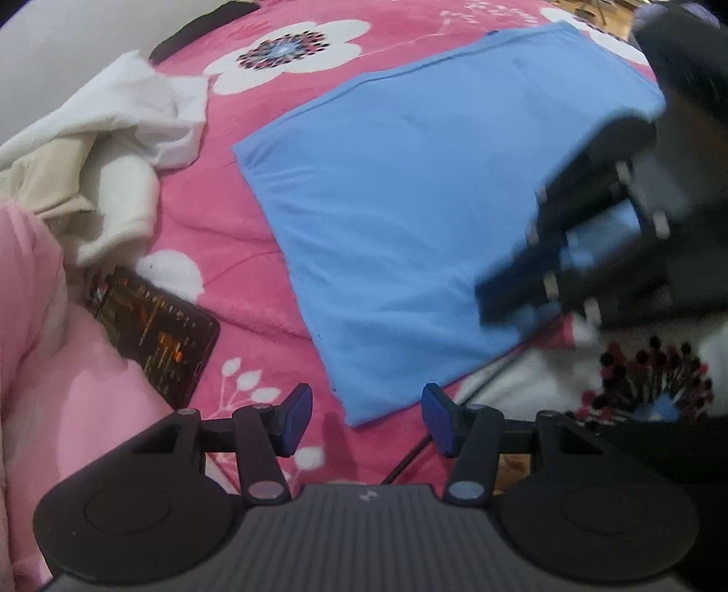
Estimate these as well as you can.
Is the distance from the camera to the phone at 154,328 greater than the distance to point 301,450? Yes or no?
Yes
Depth of point 89,222 minus depth of the smooth blue cloth at 409,218?
Roughly 4.0 cm
Is point 202,248 or is point 545,357 the farther one from the camera?
Point 202,248
Depth estimate for the fleecy pink floral blanket at 237,255, please.
Roughly 24.5 cm
Please give distance of the smooth blue cloth at 409,218 from point 150,211.
Roughly 24.0 cm
Which is farther from the spot the photo was taken from, point 360,479 or point 150,211?
Point 150,211
Compute the depth of point 184,148 in camera coordinates.
Roughly 29.7 cm
How long would a straight line from the fleecy pink floral blanket at 237,255 to the phone at 154,328 be?
Roughly 9.2 cm
